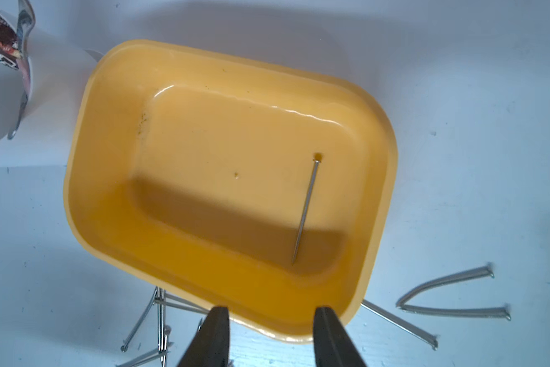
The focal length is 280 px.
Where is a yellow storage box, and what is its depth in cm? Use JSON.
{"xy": [75, 173], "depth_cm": 22.4}
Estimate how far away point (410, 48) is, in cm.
23.1
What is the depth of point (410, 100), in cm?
23.0
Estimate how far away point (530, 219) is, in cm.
20.7
